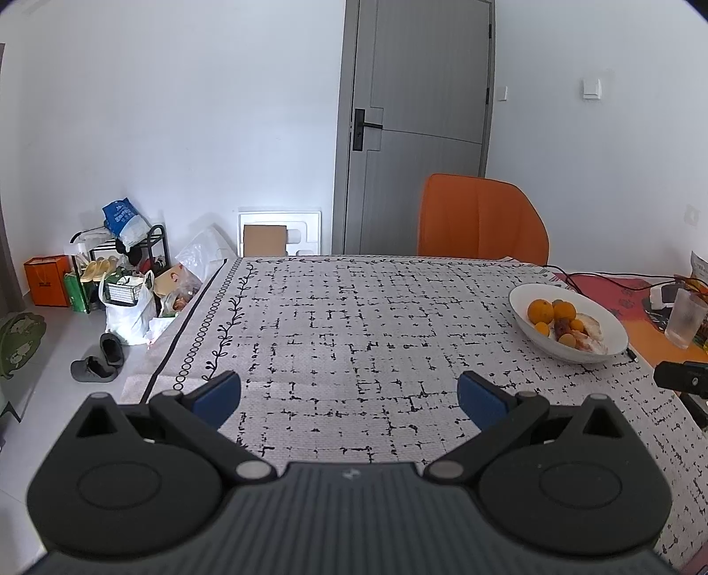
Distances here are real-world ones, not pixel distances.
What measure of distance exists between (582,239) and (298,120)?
1468 mm

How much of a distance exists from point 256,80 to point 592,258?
177.2cm

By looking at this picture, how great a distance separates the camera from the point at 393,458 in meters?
0.247

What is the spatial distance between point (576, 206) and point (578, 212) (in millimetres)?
25

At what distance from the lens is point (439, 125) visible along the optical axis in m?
1.624

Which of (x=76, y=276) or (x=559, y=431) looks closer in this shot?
(x=559, y=431)

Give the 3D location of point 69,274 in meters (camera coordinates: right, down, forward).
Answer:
(-1.792, -0.135, 1.517)

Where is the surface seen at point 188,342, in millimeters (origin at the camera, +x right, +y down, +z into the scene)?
(-197, 56, 362)

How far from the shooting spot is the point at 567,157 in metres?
1.065

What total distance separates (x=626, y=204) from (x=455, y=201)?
0.646 metres

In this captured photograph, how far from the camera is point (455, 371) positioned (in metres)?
0.352

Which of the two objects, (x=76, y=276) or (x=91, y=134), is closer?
(x=91, y=134)

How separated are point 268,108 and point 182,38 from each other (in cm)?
71.2

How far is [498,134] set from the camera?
1569mm

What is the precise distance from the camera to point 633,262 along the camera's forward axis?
78.8 cm

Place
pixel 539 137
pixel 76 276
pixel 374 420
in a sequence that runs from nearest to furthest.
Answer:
pixel 374 420 < pixel 539 137 < pixel 76 276

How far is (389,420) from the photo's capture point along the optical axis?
28.7cm

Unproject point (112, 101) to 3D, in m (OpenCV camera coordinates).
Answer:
(-1.400, -1.139, 1.282)

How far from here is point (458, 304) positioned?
1.579 feet

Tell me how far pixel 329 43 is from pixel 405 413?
1.799 meters

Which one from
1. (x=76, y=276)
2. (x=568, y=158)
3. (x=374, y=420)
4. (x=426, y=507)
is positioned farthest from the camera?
(x=76, y=276)

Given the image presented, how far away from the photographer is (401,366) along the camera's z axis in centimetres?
35.9
